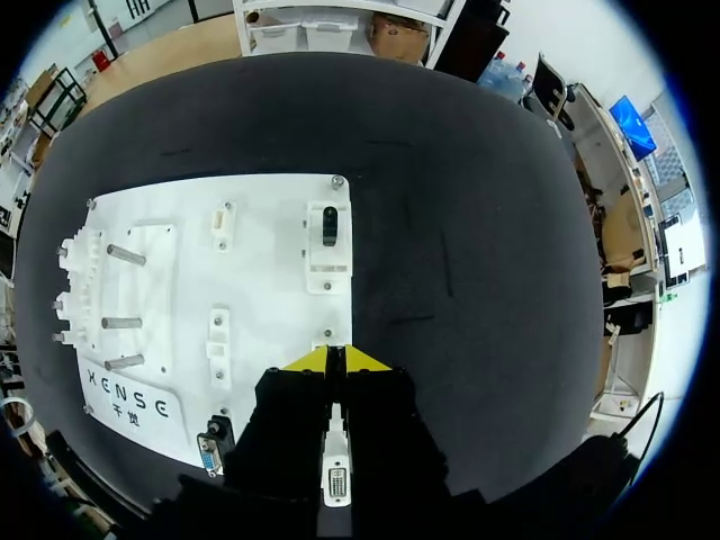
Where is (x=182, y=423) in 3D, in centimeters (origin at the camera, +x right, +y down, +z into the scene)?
(-13.4, 13.1, 12.5)

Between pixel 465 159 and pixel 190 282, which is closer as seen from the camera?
pixel 190 282

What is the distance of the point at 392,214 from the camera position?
0.617 ft

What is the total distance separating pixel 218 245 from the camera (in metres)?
0.157

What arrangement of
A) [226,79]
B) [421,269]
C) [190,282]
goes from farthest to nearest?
[226,79]
[421,269]
[190,282]

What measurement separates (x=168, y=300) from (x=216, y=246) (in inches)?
2.31

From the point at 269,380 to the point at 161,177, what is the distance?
22.1cm

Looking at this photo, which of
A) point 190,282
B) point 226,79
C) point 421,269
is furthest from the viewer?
point 226,79

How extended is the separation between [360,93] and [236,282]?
23.0 centimetres

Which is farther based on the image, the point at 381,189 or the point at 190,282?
the point at 381,189

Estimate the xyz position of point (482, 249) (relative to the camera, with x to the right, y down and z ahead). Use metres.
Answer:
(0.124, -0.013, 0.194)

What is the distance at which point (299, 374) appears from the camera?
0.077m

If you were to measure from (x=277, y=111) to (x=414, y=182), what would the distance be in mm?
153

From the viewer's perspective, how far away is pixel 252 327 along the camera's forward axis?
151mm

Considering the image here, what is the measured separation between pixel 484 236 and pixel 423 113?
15.3 cm

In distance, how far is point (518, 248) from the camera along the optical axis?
0.202m

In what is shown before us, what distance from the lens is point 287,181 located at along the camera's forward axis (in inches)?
6.86

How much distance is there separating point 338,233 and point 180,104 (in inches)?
10.59

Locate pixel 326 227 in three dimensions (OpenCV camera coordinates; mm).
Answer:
(-11, -19, 127)

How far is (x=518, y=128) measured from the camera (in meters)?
0.252

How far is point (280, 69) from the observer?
0.699 ft

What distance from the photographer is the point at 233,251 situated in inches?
6.27

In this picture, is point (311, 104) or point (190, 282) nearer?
point (190, 282)
